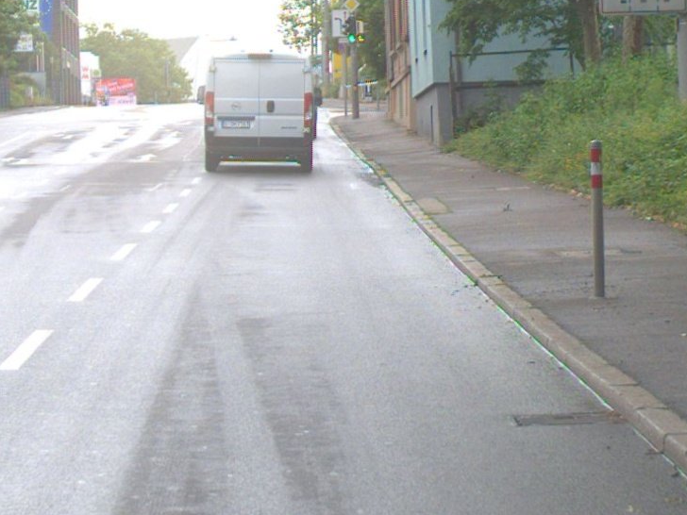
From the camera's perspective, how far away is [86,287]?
25.8 metres

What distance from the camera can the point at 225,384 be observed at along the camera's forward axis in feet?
55.5

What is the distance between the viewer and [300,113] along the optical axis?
59.6m

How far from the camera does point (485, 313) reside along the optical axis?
22267 mm

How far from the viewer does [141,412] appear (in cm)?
1599

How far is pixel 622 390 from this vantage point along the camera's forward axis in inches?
646

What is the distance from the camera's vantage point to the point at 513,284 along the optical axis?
24.3m

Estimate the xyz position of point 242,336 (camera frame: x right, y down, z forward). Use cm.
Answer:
(-64, 49, 2045)

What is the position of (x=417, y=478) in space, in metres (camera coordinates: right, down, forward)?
(0.30, 0.89, 13.21)

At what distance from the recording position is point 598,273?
24936mm

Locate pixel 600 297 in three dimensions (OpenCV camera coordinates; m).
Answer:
(1.78, 0.27, 22.47)

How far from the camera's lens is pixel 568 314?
69.0 feet
